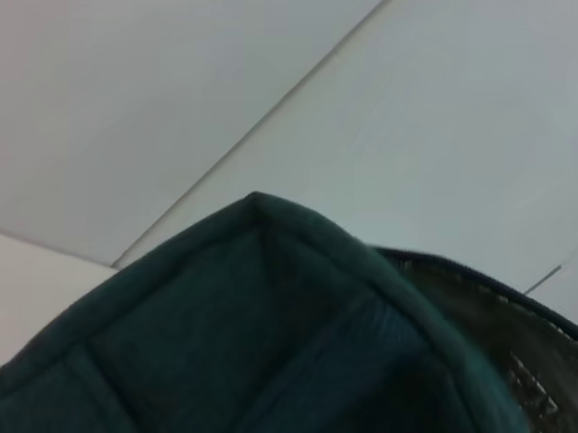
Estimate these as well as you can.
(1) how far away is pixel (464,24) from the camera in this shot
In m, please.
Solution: 0.419
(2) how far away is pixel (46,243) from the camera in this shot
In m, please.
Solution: 0.426
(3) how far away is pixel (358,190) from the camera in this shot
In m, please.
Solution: 0.491
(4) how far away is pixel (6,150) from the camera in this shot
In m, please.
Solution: 0.371
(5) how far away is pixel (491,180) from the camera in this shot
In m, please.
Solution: 0.541
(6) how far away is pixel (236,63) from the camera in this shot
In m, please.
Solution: 0.380
